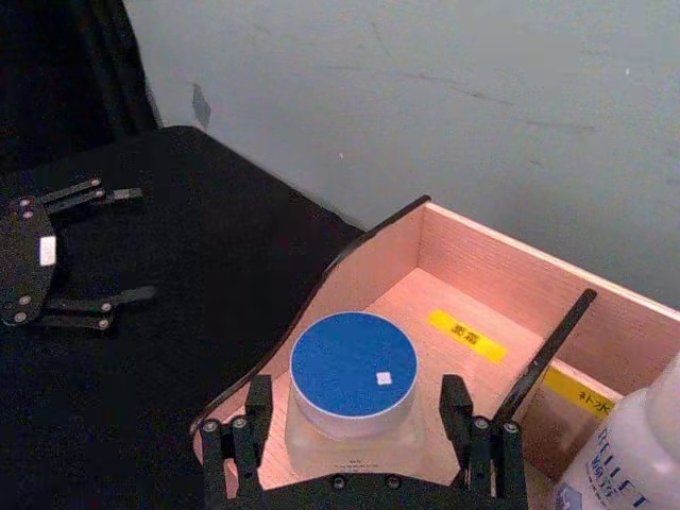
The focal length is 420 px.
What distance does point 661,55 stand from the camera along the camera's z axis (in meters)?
0.209

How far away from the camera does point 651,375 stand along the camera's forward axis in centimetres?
20.8

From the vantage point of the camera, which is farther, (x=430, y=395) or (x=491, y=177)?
(x=491, y=177)

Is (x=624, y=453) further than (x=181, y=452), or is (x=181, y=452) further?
(x=181, y=452)

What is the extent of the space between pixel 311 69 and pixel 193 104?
0.346m

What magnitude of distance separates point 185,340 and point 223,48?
37.7 centimetres

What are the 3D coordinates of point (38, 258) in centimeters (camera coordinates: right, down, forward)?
(-17.5, 0.2, 24.3)

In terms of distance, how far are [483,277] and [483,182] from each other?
10.1 cm

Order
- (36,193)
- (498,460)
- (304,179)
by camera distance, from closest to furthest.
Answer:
(498,460)
(304,179)
(36,193)

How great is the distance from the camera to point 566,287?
219mm

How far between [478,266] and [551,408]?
0.297 ft

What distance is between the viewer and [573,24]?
0.232m

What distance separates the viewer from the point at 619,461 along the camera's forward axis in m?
0.128

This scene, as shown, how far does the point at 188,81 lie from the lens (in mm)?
656

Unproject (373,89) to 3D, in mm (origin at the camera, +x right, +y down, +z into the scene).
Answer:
(32, -147, 370)

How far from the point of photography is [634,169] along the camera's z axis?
242 mm

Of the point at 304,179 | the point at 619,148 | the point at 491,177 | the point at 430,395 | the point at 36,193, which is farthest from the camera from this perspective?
the point at 36,193

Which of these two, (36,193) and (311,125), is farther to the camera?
(36,193)

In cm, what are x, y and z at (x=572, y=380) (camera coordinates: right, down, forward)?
(10.2, 5.5, 18.0)

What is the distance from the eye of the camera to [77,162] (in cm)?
63.6

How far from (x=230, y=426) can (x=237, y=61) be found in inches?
19.51

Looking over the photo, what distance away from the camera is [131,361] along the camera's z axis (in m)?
0.348

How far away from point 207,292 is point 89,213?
0.493ft
